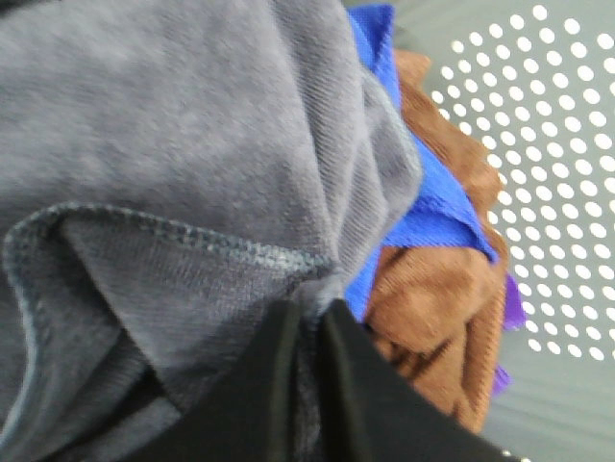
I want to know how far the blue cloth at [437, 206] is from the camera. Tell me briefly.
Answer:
Somewhere near 17.5 cm.
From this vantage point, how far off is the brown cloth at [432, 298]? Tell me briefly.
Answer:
The depth is 18.8 cm.
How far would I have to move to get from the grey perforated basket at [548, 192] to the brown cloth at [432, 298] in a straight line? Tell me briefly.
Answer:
I get 9.3 cm.
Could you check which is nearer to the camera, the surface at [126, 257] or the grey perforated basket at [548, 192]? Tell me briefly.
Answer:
The surface at [126, 257] sits closer.
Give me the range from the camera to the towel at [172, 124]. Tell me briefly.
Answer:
Close to 11.8 cm.
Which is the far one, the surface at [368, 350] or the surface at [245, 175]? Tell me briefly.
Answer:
The surface at [245, 175] is deeper.
